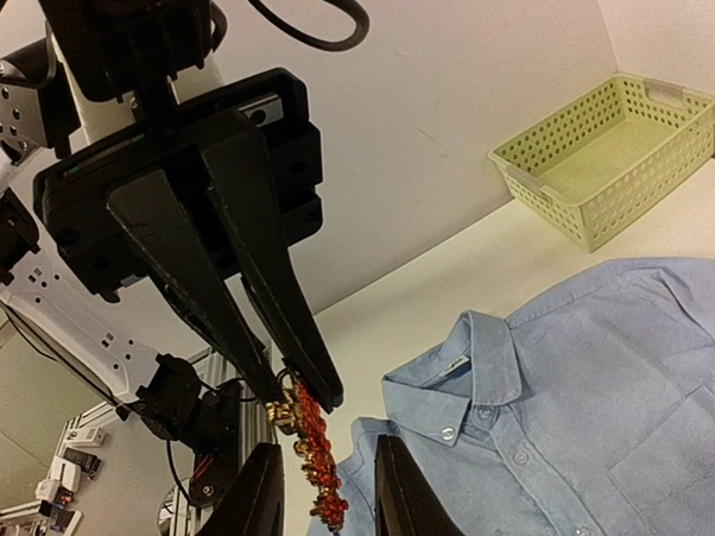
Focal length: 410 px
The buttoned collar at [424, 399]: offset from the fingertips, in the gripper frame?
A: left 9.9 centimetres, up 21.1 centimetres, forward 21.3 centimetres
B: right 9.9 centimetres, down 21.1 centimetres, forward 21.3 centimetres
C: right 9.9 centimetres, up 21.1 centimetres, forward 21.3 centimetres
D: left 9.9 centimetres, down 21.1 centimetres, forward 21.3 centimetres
B
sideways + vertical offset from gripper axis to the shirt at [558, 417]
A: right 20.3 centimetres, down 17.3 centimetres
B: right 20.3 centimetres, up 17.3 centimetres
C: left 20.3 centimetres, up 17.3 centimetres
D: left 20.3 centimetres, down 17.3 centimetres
A
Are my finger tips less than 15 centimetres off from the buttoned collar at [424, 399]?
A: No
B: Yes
A
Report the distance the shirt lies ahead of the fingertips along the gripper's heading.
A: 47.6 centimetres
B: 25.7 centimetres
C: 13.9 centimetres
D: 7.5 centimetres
C
